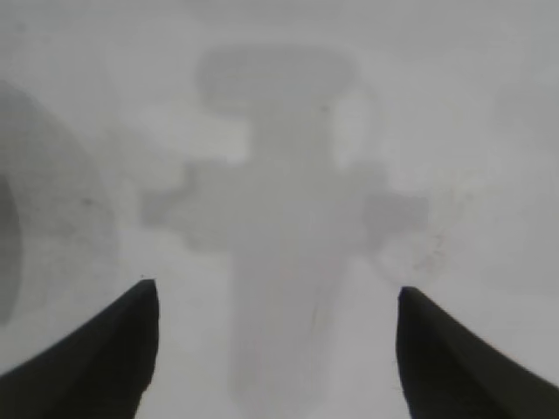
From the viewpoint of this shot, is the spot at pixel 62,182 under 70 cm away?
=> yes
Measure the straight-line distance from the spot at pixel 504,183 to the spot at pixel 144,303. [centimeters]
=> 25.4 cm
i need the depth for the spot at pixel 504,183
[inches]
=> 11.4 in
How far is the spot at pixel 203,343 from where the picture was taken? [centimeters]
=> 30.1 cm
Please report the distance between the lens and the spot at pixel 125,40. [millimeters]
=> 274 mm
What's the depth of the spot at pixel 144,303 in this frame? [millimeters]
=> 107 mm
